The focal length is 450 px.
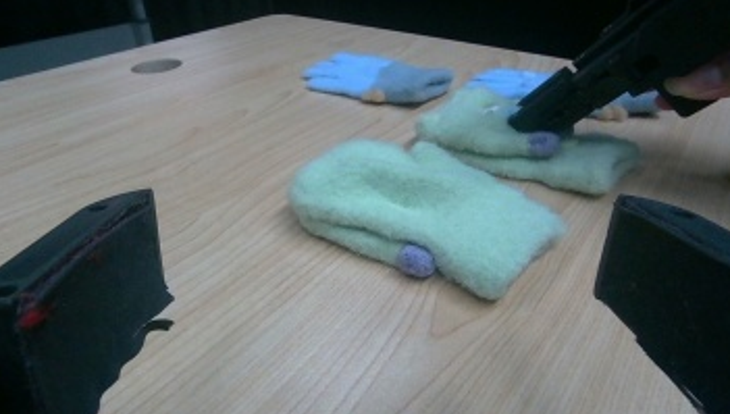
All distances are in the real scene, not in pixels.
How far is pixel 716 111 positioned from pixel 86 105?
0.486 meters

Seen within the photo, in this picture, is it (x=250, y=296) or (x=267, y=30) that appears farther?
(x=267, y=30)

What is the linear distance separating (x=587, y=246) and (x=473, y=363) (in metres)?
0.090

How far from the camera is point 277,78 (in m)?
0.407

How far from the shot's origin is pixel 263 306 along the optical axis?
17.6cm

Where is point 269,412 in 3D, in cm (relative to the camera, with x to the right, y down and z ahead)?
(-3.0, 6.4, 14.1)

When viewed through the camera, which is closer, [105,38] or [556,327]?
[556,327]

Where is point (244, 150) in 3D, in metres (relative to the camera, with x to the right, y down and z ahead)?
(-0.078, -0.036, 0.287)

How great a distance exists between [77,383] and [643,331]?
0.095 metres

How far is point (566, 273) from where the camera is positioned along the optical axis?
0.195 meters

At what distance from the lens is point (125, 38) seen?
1454 mm

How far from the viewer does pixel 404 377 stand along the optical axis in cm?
15.2

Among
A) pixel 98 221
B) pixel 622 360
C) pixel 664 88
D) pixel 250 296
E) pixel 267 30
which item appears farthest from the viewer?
pixel 267 30

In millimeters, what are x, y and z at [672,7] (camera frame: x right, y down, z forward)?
(129, -84, 194)

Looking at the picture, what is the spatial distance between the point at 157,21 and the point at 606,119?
1.510 metres

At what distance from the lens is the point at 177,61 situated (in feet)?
1.505

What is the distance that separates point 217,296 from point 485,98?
0.191 metres

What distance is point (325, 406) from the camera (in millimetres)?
143

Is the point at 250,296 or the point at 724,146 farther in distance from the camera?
the point at 724,146

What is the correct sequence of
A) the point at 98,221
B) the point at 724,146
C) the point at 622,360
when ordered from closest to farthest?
the point at 98,221
the point at 622,360
the point at 724,146

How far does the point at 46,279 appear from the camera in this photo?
0.059 m

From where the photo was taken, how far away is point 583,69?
0.773 feet

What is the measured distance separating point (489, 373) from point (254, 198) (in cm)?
14.6
